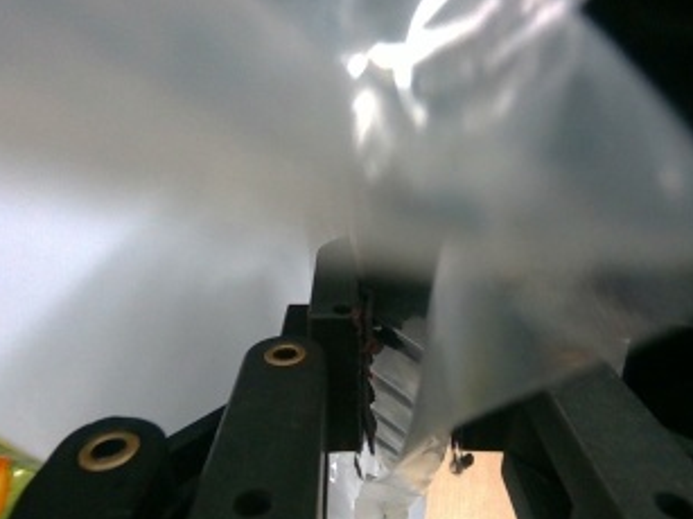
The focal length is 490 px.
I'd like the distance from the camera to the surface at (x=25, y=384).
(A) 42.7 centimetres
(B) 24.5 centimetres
B

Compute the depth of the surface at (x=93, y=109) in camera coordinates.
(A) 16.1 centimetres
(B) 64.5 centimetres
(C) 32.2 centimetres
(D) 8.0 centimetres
C

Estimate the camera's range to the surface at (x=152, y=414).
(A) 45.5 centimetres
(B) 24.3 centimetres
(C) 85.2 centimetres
B

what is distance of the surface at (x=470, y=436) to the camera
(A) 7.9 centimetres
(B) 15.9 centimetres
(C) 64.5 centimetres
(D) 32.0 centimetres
A

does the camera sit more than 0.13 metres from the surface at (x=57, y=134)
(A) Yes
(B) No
A

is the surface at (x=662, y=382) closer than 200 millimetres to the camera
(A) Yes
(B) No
B

